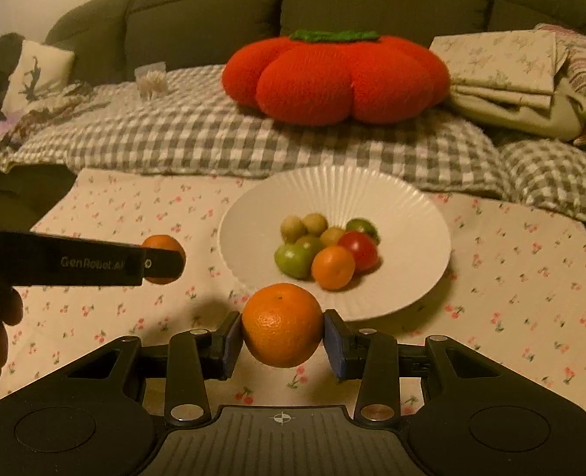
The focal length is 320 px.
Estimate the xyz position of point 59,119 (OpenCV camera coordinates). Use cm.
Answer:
(-67.3, -34.7, 71.5)

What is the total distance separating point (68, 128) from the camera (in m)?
0.578

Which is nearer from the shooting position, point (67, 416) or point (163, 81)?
point (67, 416)

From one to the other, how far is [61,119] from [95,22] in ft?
1.813

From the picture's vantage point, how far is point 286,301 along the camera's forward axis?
12.6 centimetres

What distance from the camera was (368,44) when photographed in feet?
1.293

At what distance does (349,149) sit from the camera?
41.0cm

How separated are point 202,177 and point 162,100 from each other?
0.273 m

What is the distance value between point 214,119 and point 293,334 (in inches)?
16.69

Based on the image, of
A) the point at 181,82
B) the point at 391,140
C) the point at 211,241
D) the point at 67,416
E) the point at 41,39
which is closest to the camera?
the point at 67,416

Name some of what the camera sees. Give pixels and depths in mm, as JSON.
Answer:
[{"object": "dark sofa", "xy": [204, 22], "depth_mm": 812}, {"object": "white plate", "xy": [404, 217], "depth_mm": 318}]

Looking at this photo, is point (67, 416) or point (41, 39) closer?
point (67, 416)

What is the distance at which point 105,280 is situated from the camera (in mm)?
126

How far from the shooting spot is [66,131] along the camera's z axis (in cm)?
56.6

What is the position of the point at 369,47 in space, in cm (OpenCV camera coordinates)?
(10.7, -26.5, 38.6)

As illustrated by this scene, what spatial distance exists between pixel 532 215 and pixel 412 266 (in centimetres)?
20.3

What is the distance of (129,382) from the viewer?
0.066 metres

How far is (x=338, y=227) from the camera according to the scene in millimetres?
312
